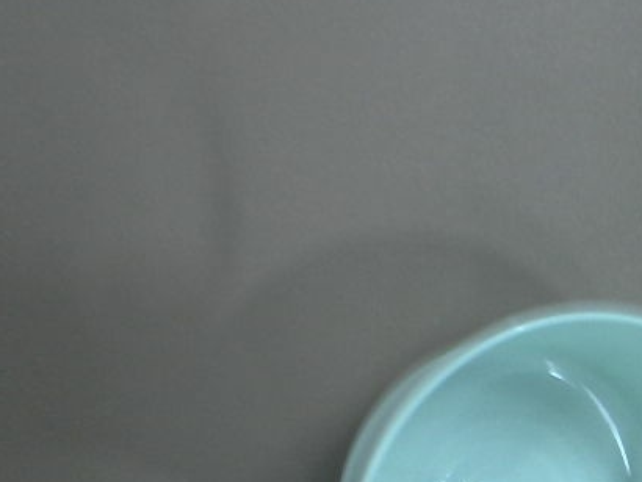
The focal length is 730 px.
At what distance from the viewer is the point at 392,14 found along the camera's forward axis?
20.6 cm

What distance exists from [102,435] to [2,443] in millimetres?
27

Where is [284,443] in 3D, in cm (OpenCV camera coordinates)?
(-1.1, 5.7, 21.0)

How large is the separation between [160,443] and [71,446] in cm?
2.4

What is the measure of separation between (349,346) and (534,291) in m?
0.06

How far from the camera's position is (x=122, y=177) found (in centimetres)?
19.9

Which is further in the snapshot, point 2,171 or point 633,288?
point 633,288

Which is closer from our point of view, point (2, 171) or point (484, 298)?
point (2, 171)

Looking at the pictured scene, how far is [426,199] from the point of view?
0.21m

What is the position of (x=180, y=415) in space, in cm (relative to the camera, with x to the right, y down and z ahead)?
(-3.9, 4.9, 20.6)

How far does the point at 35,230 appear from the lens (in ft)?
0.65

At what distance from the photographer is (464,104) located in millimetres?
212

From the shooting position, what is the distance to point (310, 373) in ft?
0.69

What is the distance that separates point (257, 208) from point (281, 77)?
0.124ft

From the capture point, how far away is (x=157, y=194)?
200mm

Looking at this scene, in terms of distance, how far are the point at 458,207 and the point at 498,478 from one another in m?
0.08

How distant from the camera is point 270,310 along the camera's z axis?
0.681ft

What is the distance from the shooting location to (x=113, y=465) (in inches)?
8.04

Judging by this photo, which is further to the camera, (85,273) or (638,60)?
(638,60)

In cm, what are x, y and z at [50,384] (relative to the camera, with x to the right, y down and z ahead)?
(-7.4, 3.9, 20.1)

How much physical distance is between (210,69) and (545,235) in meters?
0.11
